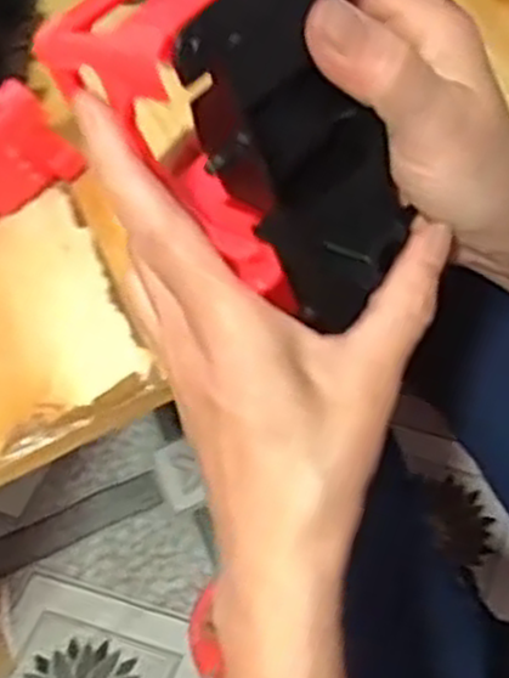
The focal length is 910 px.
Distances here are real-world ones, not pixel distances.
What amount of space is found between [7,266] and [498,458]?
315mm

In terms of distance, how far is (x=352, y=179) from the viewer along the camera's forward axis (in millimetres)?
290

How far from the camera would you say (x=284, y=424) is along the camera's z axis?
27.8 centimetres

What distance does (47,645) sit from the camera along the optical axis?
97.2 cm

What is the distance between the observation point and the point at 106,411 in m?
0.494

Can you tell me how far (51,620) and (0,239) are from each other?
55.9 cm

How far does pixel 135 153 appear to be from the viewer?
0.867 ft

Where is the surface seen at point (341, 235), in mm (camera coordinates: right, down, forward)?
(28, -33, 289)

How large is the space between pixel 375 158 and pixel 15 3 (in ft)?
1.313

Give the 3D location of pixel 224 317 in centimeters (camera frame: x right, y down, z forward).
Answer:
(-0.9, -0.7, 27.5)

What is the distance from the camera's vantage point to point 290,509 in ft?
0.918

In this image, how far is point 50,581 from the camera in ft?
3.275

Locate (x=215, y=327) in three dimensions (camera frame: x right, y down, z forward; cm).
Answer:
(-1.1, -0.4, 27.4)

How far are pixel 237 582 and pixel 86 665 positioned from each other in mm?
740

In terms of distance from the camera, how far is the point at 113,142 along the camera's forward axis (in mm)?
264

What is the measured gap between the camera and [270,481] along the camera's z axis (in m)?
0.279

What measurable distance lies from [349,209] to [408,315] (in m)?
0.039

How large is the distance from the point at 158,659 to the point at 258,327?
74.9 cm
